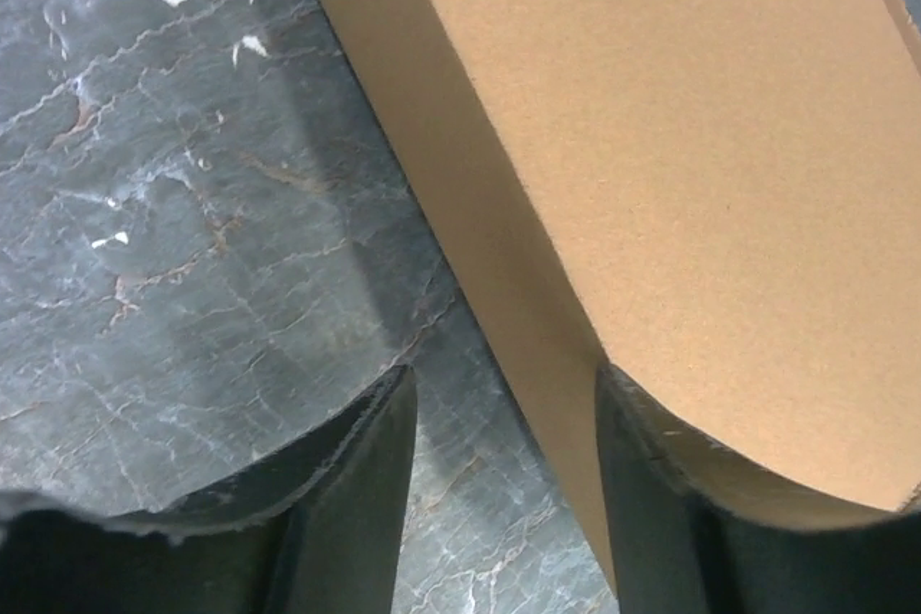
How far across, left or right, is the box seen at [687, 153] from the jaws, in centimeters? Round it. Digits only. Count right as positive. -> +5
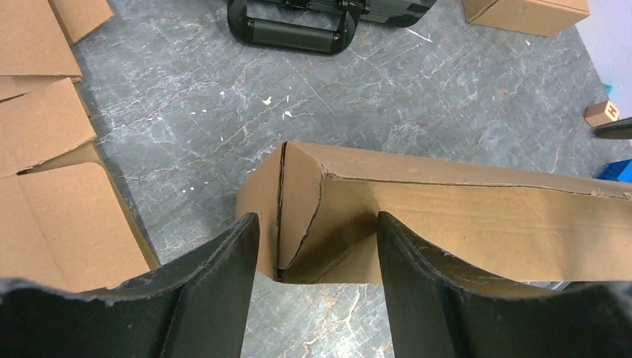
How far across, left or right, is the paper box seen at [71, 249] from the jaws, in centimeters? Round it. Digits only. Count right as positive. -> -19
